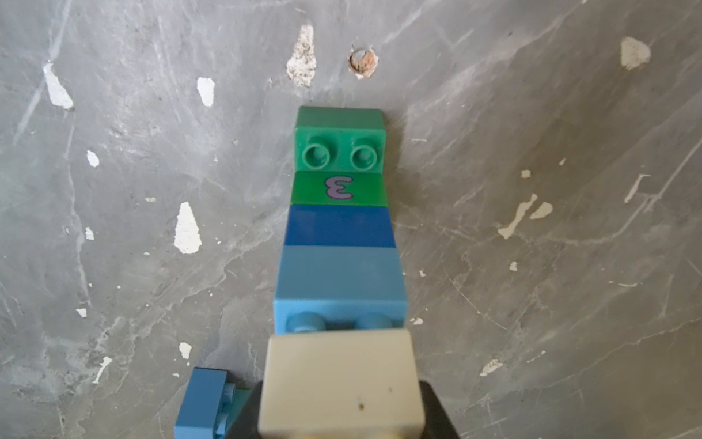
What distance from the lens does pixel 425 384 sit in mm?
96

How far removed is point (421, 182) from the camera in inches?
6.26

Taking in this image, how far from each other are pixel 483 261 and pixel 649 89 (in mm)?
88

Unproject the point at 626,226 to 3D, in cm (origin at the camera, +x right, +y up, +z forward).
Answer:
(11.9, -0.2, 17.5)

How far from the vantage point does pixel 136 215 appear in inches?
6.42

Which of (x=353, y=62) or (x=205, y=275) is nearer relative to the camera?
(x=353, y=62)

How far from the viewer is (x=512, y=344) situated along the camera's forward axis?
0.216 metres

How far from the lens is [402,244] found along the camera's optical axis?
0.579ft

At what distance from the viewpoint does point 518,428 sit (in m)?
0.261

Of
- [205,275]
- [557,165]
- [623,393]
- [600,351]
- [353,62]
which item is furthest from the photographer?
[623,393]

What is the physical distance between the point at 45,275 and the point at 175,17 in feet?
0.445

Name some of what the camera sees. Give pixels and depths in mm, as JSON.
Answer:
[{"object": "smooth white brick", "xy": [339, 390], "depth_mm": 79}]

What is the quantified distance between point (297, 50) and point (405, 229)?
0.083 meters

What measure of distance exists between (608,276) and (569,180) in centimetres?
6.0

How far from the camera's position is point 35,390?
0.228 metres

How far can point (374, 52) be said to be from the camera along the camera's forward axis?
0.129 meters

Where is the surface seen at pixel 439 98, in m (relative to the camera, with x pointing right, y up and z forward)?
(0.032, 0.041, 0.140)

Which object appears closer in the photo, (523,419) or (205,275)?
(205,275)
